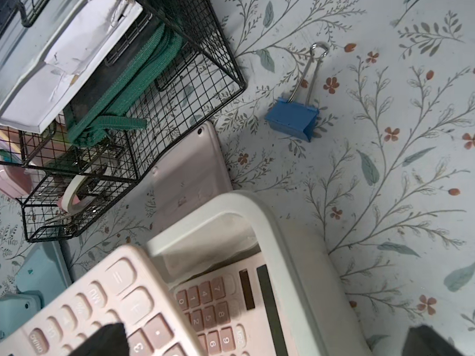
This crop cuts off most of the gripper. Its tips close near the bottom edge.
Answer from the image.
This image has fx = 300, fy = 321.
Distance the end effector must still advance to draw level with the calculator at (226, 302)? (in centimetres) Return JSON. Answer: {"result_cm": 13.3}
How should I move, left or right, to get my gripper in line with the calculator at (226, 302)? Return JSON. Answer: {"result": "left"}
